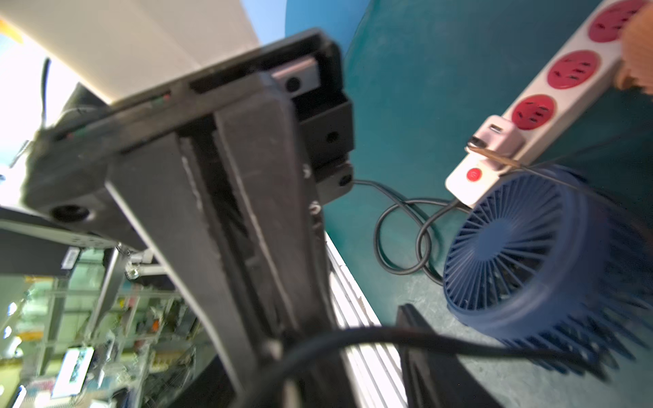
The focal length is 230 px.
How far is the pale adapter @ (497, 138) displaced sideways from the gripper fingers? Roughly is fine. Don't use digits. One hundred sixty-two millimetres right
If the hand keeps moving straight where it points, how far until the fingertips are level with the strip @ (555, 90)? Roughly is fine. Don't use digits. One hundred ninety millimetres
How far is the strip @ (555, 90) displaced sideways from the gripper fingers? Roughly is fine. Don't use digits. Two hundred twenty-five millimetres right
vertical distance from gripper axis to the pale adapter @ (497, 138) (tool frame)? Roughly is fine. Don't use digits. Thirty-seven millimetres up
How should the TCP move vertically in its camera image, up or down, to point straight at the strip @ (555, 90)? Up
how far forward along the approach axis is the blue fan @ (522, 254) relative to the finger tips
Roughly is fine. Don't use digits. Sixty-six millimetres
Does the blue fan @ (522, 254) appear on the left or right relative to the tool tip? Right
